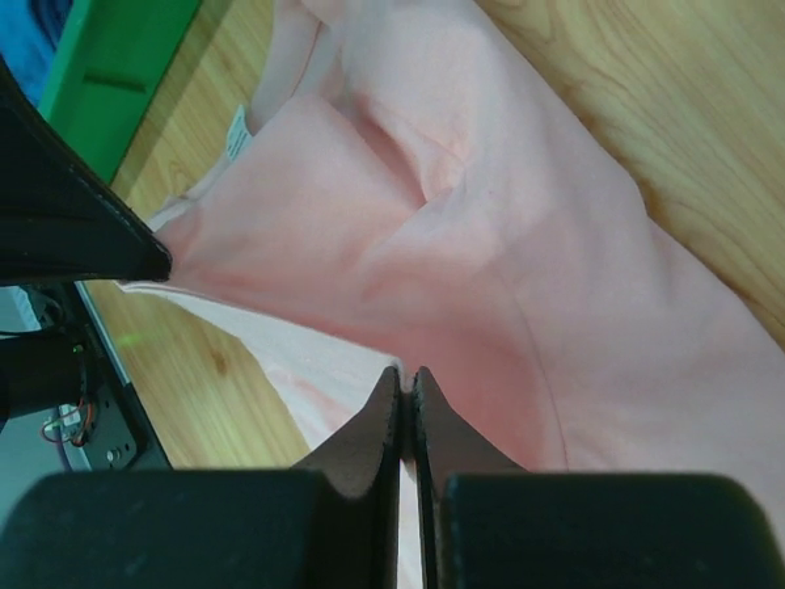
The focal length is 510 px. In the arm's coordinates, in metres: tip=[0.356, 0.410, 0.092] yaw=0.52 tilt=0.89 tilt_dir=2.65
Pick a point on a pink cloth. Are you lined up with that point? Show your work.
Pink cloth: pixel (417, 209)
Where the gripper would land, going straight down: (494, 347)
Error right in the image ≈ -0.034 m
Error up in the image ≈ 0.053 m
Image right, in the arm's axes = (cos(yaw), sin(yaw)) = (cos(0.52), sin(0.52)) = (0.868, 0.497)
Image up, in the arm's axes = (-sin(yaw), cos(yaw)) = (-0.497, 0.868)
Move = error right · image right + error up · image up = -0.034 · (0.868, 0.497) + 0.053 · (-0.497, 0.868) = (-0.056, 0.029) m
Goal = tip + move = (0.356, 0.410) + (-0.056, 0.029) = (0.300, 0.439) m
Distance to move = √((-0.056)² + 0.029²) = 0.063 m
Lined up (within 0.02 m)? 0.063 ≥ 0.02, so no
